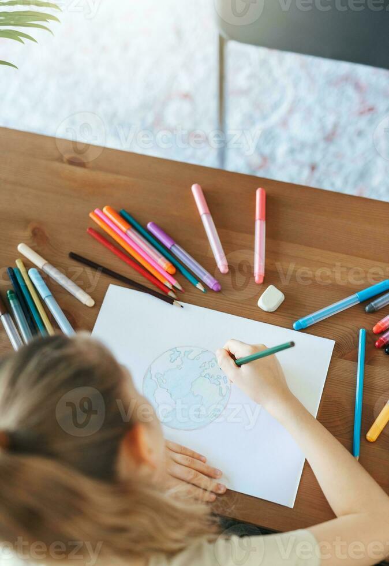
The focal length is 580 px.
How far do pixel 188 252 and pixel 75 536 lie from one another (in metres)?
0.44

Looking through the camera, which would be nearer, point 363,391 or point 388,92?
point 363,391

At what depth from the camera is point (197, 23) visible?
71.1 inches

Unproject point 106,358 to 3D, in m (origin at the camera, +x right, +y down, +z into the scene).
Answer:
(-0.10, 0.08, 0.63)

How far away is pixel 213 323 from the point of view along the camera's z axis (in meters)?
0.84

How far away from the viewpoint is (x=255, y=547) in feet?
2.22

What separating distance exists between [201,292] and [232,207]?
147 millimetres

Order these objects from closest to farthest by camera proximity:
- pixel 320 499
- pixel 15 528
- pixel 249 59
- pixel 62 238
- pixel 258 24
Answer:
pixel 15 528
pixel 320 499
pixel 62 238
pixel 258 24
pixel 249 59

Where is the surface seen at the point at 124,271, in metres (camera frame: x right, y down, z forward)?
(-0.10, -0.02, 0.88)

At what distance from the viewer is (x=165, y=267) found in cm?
86

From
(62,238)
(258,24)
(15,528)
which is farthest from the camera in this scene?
(258,24)

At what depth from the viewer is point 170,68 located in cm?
174

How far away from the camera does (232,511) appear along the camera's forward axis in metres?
0.74

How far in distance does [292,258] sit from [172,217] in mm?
195

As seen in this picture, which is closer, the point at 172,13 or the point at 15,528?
the point at 15,528

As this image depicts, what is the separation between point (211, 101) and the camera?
168 cm

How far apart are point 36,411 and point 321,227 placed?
517mm

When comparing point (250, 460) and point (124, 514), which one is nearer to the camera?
point (124, 514)

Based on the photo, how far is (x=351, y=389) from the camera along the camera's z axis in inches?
31.5

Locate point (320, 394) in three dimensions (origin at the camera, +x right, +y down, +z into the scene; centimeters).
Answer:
(17, 15, 80)

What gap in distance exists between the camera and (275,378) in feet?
2.60

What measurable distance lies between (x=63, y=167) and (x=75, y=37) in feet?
3.51

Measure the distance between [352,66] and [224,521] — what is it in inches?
55.0
